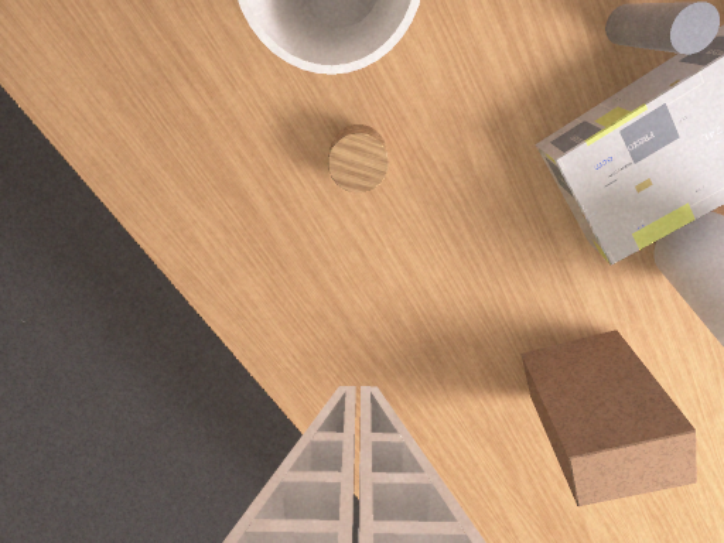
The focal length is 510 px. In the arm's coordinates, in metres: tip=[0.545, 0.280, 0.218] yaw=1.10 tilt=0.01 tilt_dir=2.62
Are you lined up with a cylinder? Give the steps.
Cylinder: pixel (358, 159)
Going straight down, the gripper lands at: (361, 160)
Gap right in the picture ≈ -0.003 m
Gap up in the picture ≈ 0.001 m
Picture right, in the arm's axes = (cos(yaw), sin(yaw)) = (cos(1.10), sin(1.10)) = (0.454, 0.891)
Picture up, in the arm's axes = (-sin(yaw), cos(yaw)) = (-0.891, 0.454)
Move = gap right · picture right + gap up · picture up = -0.003 · (0.454, 0.891) + 0.001 · (-0.891, 0.454) = (-0.002, -0.002) m
Target = tip + move = (0.545, 0.280) + (-0.002, -0.002) = (0.543, 0.278) m
Length of the move = √((-0.002)² + (-0.002)²) = 0.003 m
Lined up (within 0.02 m)? 0.003 < 0.02, so yes
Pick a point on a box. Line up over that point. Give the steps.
Box: pixel (645, 154)
Going straight down, the gripper lands at: (361, 160)
Gap right in the picture ≈ 0.144 m
Gap up in the picture ≈ 0.008 m
Picture right, in the arm's axes = (cos(yaw), sin(yaw)) = (cos(1.10), sin(1.10)) = (0.454, 0.891)
Picture up, in the arm's axes = (-sin(yaw), cos(yaw)) = (-0.891, 0.454)
Move = gap right · picture right + gap up · picture up = 0.144 · (0.454, 0.891) + 0.008 · (-0.891, 0.454) = (0.058, 0.132) m
Target = tip + move = (0.545, 0.280) + (0.058, 0.132) = (0.603, 0.412) m
Length of the move = √(0.058² + 0.132²) = 0.144 m
Lined up to begin with (within 0.02 m)? 0.144 ≥ 0.02, so no
